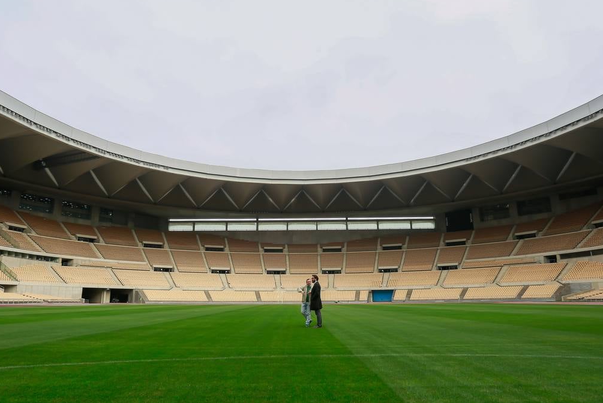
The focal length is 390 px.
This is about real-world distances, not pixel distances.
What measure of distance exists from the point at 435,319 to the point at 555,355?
7204 millimetres

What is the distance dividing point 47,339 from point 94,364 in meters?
3.26

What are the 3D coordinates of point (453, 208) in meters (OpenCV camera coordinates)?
(19.60, 0.93, 50.69)

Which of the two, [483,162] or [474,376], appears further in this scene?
[483,162]

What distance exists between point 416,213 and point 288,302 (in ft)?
73.6

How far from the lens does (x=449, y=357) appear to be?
545 centimetres

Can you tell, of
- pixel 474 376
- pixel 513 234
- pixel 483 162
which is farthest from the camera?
pixel 513 234

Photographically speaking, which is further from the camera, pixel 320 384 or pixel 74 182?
pixel 74 182

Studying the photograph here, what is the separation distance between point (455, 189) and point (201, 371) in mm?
44872

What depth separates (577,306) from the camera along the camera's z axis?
68.8ft

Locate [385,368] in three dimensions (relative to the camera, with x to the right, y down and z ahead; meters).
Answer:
(0.99, 1.98, 4.67)

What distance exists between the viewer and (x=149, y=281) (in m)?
40.6

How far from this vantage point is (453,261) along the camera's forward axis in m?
45.4

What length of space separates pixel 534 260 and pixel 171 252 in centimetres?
4033

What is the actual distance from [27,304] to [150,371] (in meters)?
27.5

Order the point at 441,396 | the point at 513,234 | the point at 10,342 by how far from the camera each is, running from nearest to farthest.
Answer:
the point at 441,396, the point at 10,342, the point at 513,234

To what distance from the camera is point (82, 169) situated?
1458 inches

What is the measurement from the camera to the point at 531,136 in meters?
33.4

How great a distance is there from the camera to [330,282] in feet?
153

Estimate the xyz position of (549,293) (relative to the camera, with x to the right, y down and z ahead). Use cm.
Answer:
(2044, 760, 3256)

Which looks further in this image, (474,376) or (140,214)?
(140,214)

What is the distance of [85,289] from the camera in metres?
37.7

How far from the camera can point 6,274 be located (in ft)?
105
